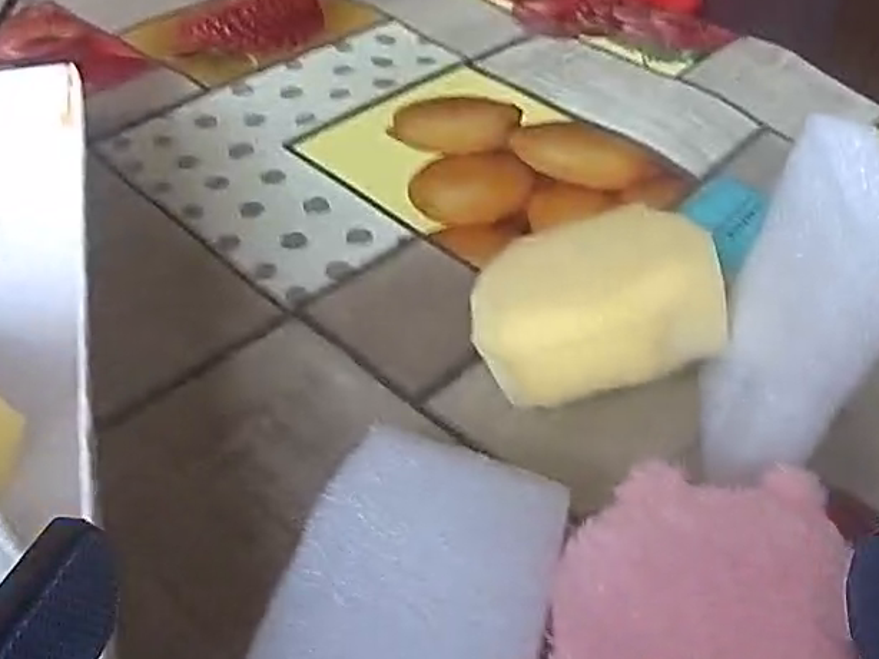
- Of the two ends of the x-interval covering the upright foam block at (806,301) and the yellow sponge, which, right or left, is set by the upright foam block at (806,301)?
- Right
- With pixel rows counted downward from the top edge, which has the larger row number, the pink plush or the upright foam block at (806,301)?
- The pink plush
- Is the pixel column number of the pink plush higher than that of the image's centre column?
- Yes
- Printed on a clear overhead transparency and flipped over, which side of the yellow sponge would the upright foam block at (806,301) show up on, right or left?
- Left
